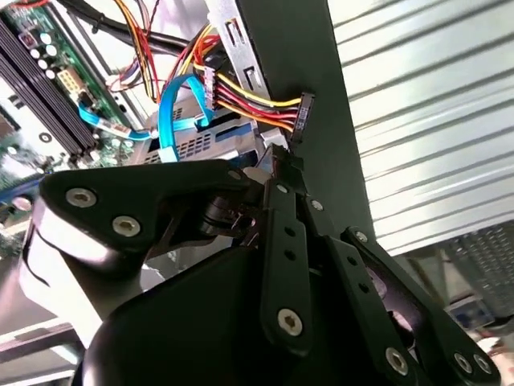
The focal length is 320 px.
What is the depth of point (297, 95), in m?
0.158
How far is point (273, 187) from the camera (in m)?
0.119
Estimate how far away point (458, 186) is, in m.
0.434
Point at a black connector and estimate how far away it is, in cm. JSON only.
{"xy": [307, 98], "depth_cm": 14.3}
